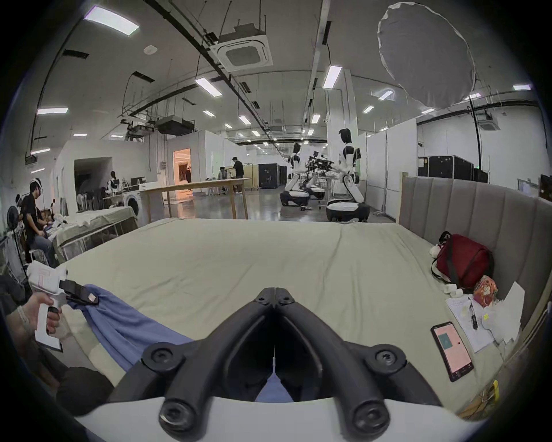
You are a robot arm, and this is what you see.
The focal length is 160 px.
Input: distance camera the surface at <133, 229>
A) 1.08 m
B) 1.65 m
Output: B
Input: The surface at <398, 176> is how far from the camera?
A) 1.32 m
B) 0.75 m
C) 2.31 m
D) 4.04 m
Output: C
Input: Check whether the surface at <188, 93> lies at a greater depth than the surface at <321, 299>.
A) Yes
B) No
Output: A
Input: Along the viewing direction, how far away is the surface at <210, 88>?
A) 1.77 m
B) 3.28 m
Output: B
